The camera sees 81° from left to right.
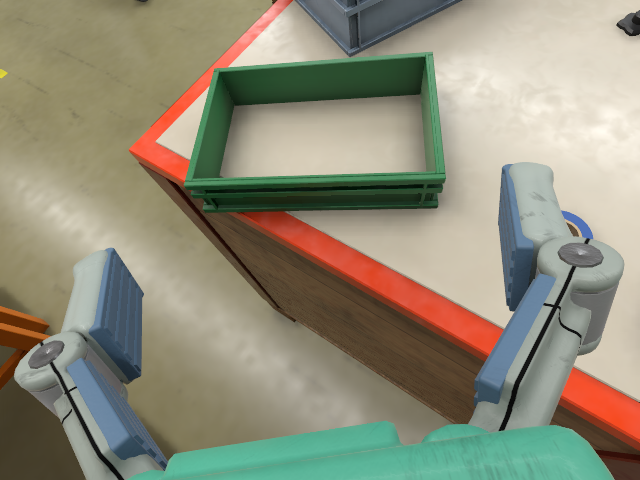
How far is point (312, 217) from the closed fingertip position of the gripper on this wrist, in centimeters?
34.3

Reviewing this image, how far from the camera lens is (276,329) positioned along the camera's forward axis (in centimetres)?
132.9

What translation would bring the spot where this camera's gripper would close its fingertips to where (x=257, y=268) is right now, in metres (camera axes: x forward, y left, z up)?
(0.705, 0.135, -0.065)

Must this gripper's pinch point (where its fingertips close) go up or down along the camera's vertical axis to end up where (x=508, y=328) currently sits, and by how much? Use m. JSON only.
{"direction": "down", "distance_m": 0.018}

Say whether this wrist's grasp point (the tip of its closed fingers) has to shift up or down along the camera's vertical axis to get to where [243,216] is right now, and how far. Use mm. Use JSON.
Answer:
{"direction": "up", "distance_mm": 29}

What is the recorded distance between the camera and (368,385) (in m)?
1.207

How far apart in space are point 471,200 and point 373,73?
21.8 centimetres

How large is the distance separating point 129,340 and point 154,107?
6.947 ft

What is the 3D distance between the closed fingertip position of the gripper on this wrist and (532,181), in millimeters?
69

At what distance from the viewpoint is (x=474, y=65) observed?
545 millimetres

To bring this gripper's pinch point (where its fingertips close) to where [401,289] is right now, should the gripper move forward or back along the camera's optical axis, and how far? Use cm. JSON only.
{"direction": "forward", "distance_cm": 28.9}

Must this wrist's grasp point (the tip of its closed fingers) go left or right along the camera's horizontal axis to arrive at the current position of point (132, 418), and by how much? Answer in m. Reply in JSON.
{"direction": "left", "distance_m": 0.036}

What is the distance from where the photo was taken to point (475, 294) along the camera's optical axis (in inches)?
15.74

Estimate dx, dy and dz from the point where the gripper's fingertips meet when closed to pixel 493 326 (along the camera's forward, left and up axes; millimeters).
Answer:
(259, -185, -92)

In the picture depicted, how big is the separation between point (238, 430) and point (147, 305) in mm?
592

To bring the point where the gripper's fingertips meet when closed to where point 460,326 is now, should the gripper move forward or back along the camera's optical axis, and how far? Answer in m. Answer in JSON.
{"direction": "forward", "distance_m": 0.263}

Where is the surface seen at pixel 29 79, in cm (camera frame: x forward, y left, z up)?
(218.1, 170.4, 94.2)

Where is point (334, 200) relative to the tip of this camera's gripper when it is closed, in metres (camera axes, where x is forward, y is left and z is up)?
(0.333, -0.023, 0.047)

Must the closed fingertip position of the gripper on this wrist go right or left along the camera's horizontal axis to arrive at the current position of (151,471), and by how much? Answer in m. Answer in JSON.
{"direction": "left", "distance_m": 0.022}

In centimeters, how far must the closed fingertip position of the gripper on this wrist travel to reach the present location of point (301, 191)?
31.5
